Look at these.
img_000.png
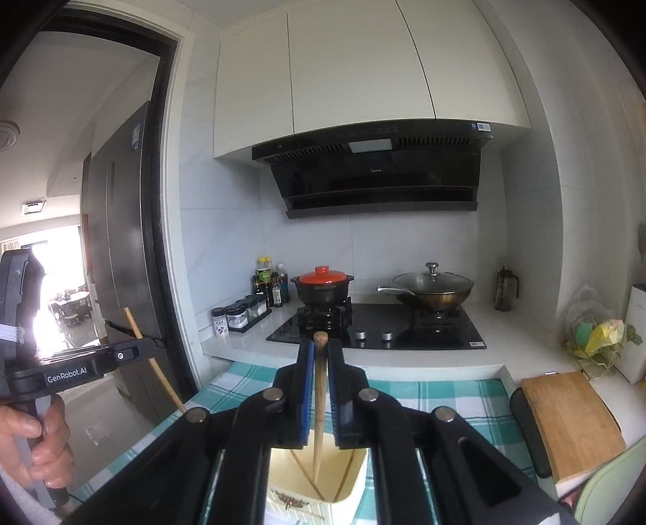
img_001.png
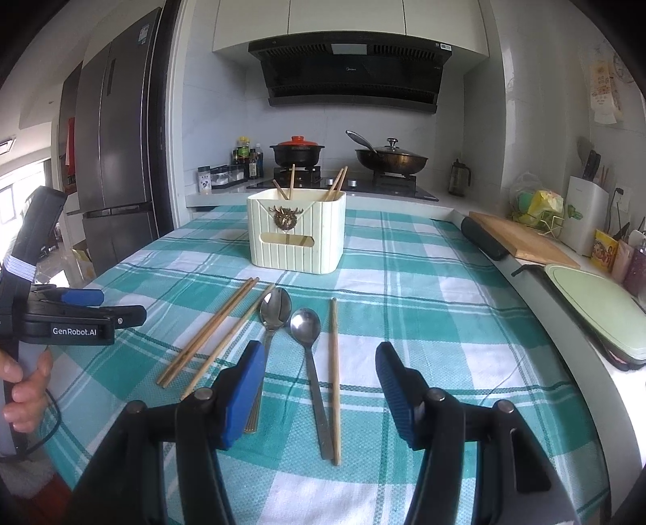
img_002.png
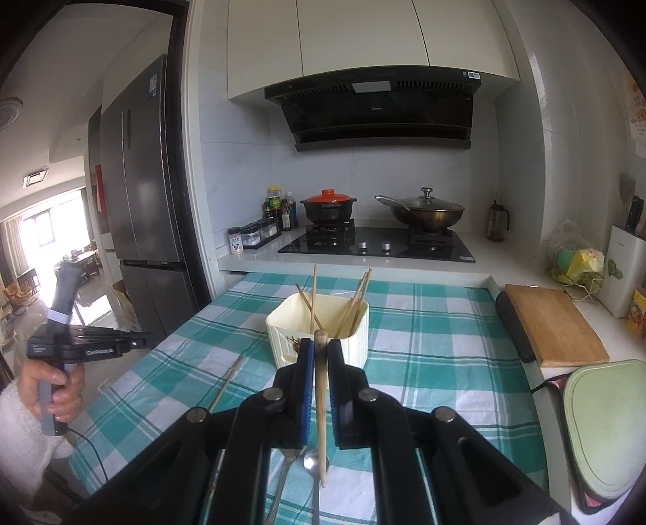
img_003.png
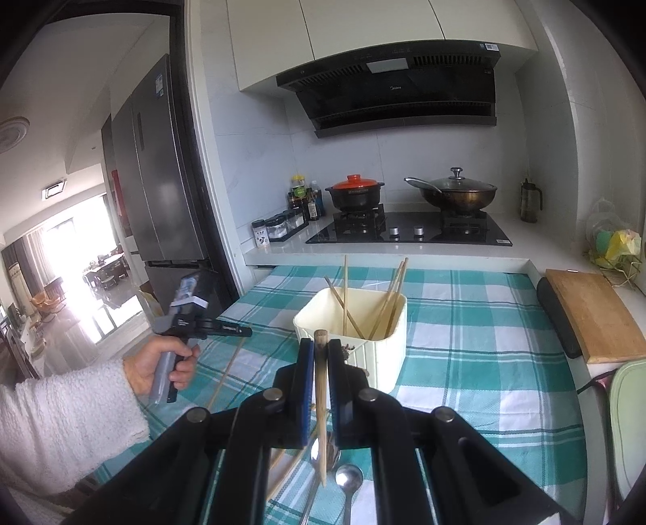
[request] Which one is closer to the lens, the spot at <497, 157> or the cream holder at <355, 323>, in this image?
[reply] cream holder at <355, 323>
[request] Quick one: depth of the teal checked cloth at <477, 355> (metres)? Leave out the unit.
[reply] 0.378
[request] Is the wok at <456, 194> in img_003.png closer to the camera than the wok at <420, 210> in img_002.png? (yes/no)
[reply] yes
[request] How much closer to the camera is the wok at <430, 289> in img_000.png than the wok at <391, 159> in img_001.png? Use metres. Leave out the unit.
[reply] 0.112
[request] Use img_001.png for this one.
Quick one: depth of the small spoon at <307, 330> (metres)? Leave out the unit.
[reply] 0.280
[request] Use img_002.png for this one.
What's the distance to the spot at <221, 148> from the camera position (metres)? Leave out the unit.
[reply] 0.921
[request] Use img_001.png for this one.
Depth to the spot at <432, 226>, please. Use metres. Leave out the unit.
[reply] 0.700
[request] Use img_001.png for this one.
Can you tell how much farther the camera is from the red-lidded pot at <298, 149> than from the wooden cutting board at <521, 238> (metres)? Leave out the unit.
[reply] 0.530
